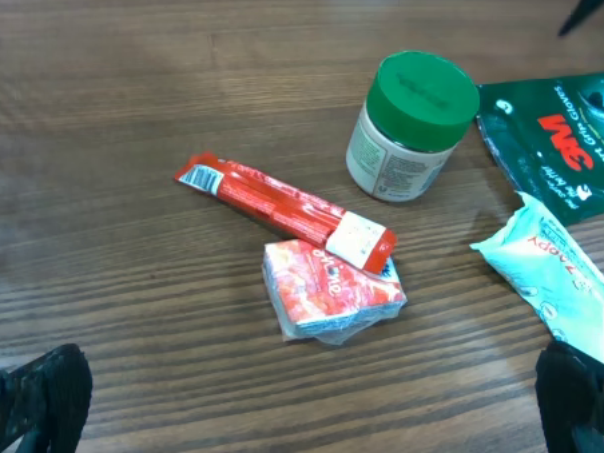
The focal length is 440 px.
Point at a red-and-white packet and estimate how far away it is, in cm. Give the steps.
Position in the image: (333, 227)
Edge pixels: (277, 226), (295, 188)
Span in pixels = √((295 - 277)² + (226 - 188)²) = 42 px
Physical span ≈ 2.5 cm
Depth = focal length · physical span / span in pixels = 440 · 2.5 / 42 = 26.2 cm
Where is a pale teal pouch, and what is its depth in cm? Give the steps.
Position in the image: (588, 313)
Edge pixels: (542, 320), (596, 269)
Span in pixels = √((596 - 542)² + (320 - 269)²) = 74 px
Physical span ≈ 4.8 cm
Depth = focal length · physical span / span in pixels = 440 · 4.8 / 74 = 28.5 cm
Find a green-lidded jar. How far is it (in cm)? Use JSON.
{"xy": [422, 103], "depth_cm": 25.4}
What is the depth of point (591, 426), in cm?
7.4
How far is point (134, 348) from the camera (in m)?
0.23
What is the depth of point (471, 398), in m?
0.25
